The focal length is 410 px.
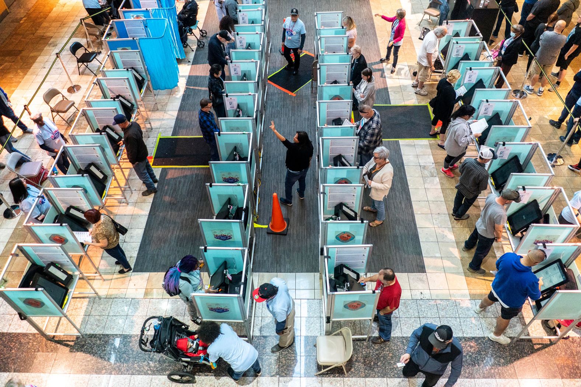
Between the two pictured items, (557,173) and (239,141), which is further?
(557,173)

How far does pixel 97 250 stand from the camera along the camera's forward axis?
262 inches

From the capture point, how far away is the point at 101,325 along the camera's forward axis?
574 cm

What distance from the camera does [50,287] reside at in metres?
5.38

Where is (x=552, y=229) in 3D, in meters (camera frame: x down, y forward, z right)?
(0.47, 5.34, 3.39)

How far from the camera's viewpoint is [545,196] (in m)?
5.71

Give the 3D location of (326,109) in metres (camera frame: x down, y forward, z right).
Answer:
(-1.44, 7.10, 0.61)

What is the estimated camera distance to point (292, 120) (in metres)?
8.91

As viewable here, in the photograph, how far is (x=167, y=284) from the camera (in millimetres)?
4984

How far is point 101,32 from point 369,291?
33.9 ft

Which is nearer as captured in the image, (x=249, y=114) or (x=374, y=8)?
(x=249, y=114)

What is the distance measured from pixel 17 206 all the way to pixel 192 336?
4760 mm

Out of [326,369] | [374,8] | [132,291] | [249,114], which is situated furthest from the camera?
[374,8]

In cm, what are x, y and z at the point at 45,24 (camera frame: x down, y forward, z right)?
(-506, 1231, -730)

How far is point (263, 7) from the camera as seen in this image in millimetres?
10477

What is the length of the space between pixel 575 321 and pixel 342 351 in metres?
2.94

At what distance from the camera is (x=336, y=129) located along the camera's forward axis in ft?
21.9

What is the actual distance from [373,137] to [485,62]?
323 cm

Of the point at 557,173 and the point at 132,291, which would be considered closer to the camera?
the point at 132,291

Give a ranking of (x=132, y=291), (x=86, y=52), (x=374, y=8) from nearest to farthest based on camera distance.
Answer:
1. (x=132, y=291)
2. (x=86, y=52)
3. (x=374, y=8)

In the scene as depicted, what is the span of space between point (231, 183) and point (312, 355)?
8.67 feet

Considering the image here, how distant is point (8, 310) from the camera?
6.01 meters

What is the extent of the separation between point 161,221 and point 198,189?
0.92 meters
